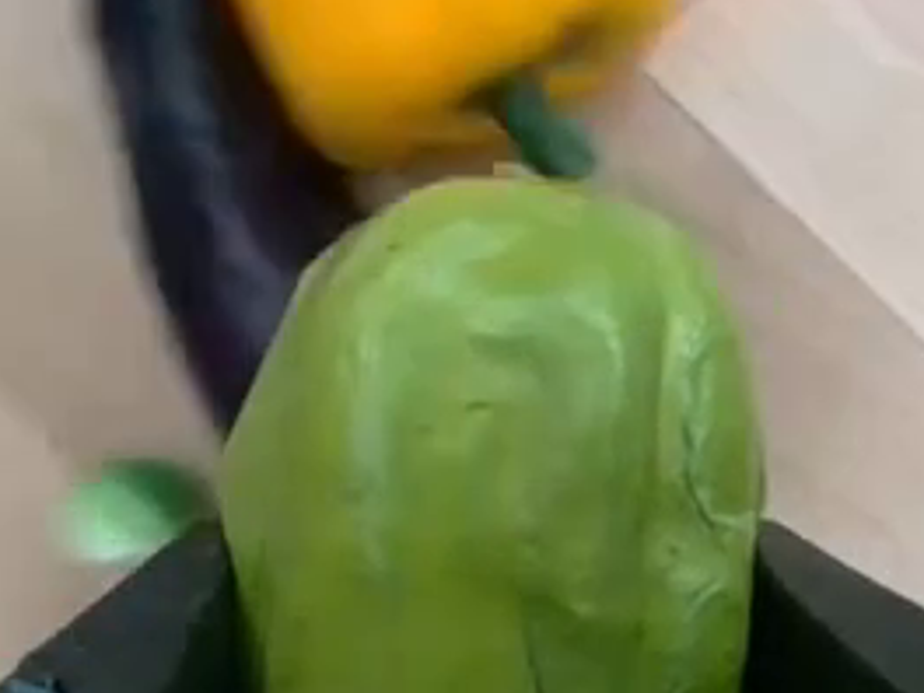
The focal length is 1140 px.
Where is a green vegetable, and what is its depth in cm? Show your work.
Pixel: (495, 596)
Opposite edges: (239, 593), (750, 593)
Size in pixels = 750 - 239 = 511 px
Actual size ≈ 4.0 cm
Distance from the camera = focal length × actual size / size in pixels = 1140 × 4.0 / 511 = 8.9 cm
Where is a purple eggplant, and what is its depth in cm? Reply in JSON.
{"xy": [180, 124], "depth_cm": 19.3}
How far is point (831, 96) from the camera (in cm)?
21.4
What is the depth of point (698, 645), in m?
0.09
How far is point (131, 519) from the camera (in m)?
0.23
